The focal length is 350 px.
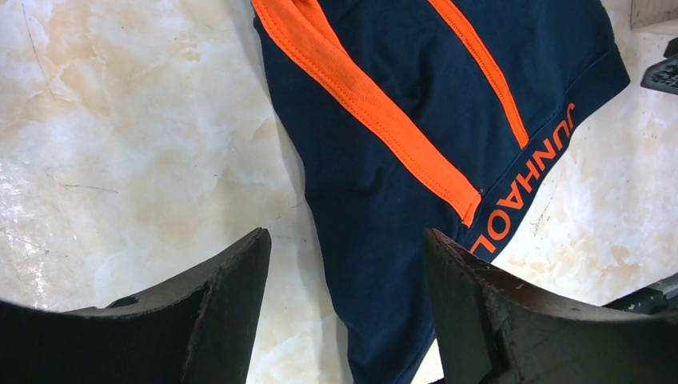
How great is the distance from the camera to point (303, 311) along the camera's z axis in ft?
0.625

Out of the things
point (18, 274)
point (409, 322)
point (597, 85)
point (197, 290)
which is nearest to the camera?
point (197, 290)

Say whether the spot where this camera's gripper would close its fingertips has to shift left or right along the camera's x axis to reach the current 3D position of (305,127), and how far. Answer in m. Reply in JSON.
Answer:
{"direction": "left", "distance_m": 0.019}

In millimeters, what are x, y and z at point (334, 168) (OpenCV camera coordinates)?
(-5, -12, 172)

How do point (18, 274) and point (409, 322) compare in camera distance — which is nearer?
point (18, 274)

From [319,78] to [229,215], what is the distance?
3.10 inches

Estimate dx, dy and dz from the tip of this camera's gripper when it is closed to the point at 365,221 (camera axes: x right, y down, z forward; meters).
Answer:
(0.011, -0.004, 0.028)

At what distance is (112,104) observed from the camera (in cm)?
14.5

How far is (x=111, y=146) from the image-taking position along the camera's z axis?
0.147m

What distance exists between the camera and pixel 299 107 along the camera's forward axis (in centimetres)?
16.7

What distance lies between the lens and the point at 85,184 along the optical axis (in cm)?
14.5

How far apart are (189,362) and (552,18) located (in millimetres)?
278

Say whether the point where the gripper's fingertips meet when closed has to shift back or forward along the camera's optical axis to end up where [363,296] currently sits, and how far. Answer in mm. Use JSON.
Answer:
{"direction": "forward", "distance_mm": 29}

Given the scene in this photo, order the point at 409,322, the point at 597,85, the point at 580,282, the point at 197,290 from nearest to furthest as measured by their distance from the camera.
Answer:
the point at 197,290 < the point at 409,322 < the point at 597,85 < the point at 580,282

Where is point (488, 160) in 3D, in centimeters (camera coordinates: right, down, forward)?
(9.2, -2.0, 22.0)

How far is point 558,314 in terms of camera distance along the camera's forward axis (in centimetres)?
6.1

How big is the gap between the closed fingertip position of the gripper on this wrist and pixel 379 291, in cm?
4.8

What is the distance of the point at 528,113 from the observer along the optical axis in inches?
8.99

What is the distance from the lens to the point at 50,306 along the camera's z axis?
0.476ft

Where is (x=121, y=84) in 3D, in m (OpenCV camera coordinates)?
(-0.095, -0.046, 0.145)

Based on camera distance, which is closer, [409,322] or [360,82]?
[360,82]

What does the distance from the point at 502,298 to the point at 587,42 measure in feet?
0.826

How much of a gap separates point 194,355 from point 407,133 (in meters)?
0.137

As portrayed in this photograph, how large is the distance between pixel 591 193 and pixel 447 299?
0.777ft

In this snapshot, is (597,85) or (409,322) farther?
(597,85)

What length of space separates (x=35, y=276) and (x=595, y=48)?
353 mm

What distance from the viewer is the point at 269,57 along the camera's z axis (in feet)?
0.521
